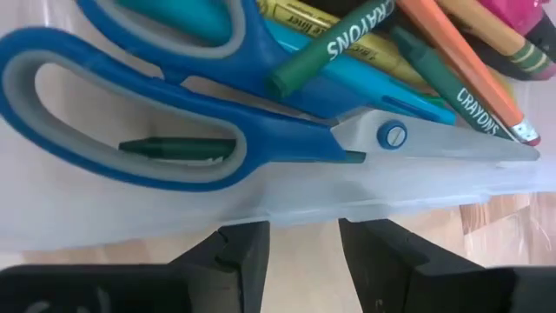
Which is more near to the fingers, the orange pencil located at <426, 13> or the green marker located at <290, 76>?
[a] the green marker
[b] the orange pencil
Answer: [a]
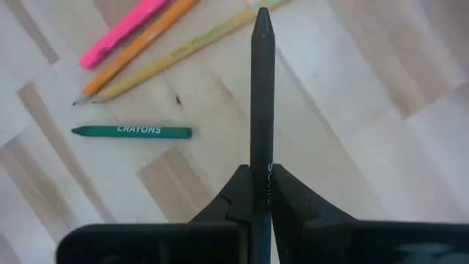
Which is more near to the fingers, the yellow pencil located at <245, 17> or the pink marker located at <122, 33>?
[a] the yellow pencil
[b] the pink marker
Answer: [a]
